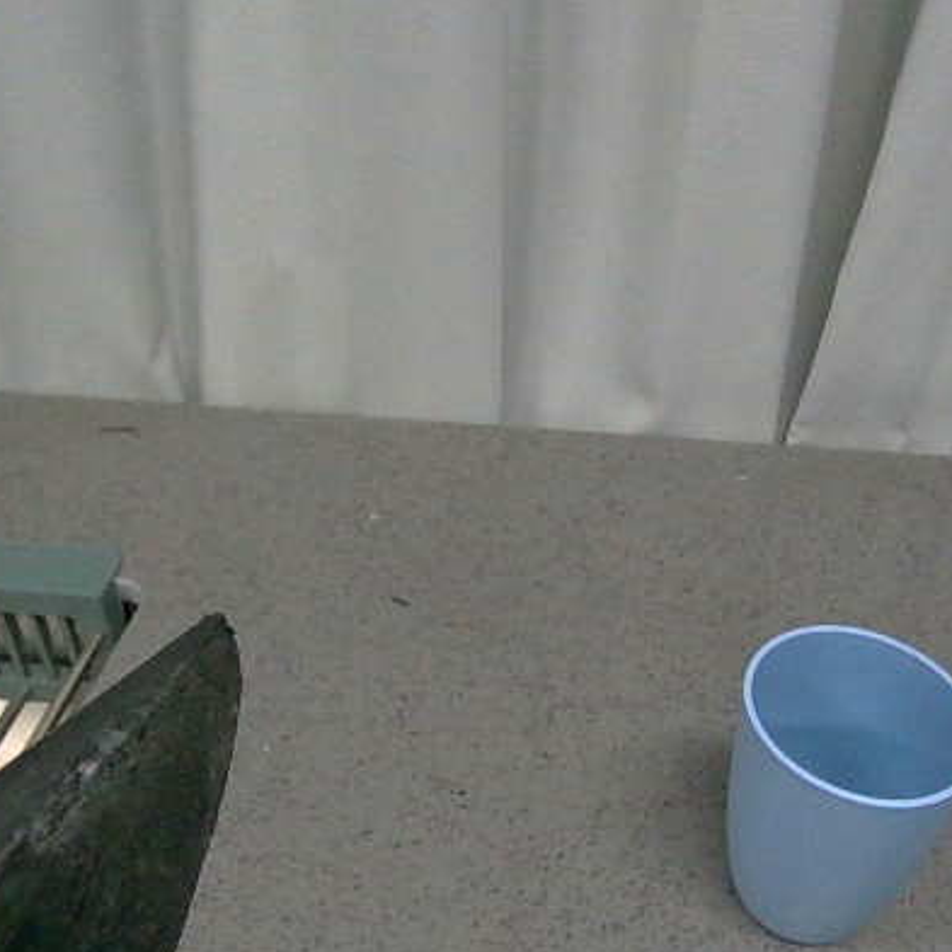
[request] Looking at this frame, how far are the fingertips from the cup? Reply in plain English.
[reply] From the end effector fingertips to the cup it is 306 millimetres.
